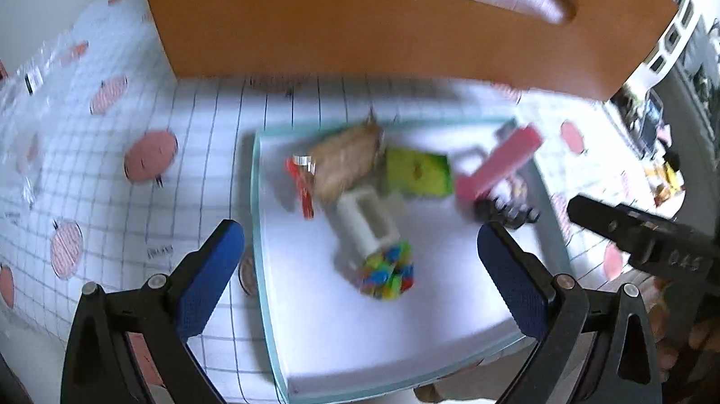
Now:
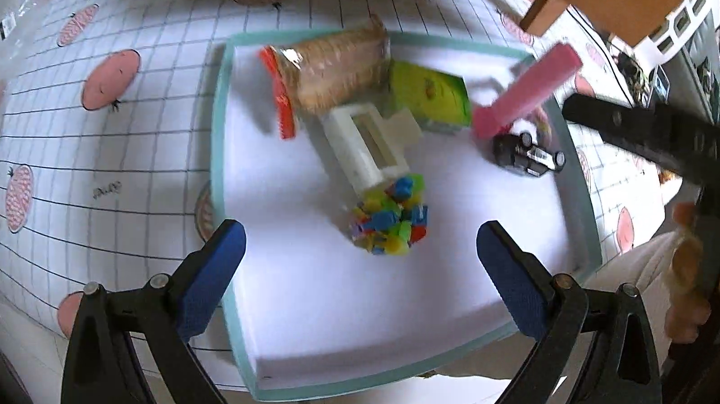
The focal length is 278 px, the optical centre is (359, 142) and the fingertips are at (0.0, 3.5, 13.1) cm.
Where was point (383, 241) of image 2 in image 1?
[381, 290]
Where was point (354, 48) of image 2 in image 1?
[354, 147]
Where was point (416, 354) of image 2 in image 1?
[413, 372]
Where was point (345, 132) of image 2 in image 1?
[351, 212]
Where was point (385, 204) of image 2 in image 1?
[381, 264]
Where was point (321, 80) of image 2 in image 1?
[331, 177]
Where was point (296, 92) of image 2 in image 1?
[313, 188]
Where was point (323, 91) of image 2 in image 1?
[333, 185]
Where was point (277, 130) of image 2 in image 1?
[300, 211]
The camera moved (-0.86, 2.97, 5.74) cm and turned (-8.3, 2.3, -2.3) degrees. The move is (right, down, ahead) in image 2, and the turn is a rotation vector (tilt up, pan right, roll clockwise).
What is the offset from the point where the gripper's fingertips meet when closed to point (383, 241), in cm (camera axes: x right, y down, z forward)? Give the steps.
Same point in image 1: (381, 290)
Lens distortion: significant, but it mostly cancels in the depth
With the camera's turn undone = (381, 290) rotated by (8.3, -2.3, 2.3) degrees = (364, 242)
Shift in x = 364 - 383 = -19 px
Pixels from centre = 364 - 359 = 5 px
Depth = (focal length * move right - pixels from centre * move ahead) / shift = (278 * (-0.86) - 5 * 5.74) / (-19) = (-239.08 - 28.7) / (-19) = -267.78 / (-19) = 14.1 cm
Right of the camera ≈ 1.3 cm
Down from the camera ≈ 5.3 cm
Offset = (right, down, depth) - fingertips = (1.3, 5.3, 14.1) - (0.0, 3.5, 13.1) = (1.3, 1.8, 1.0) cm
Would closing now pinch that exact spot? no
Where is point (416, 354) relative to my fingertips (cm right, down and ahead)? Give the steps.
Same point in image 1: (413, 372)
Lens distortion: too large to triangulate
Depth ≈ 14.0 cm
Right of the camera ≈ 3.7 cm
Down from the camera ≈ 13.8 cm
Offset = (right, down, depth) - fingertips = (3.7, 13.8, 14.0) - (0.0, 3.5, 13.1) = (3.7, 10.3, 0.9) cm
Would closing now pinch that exact spot? no
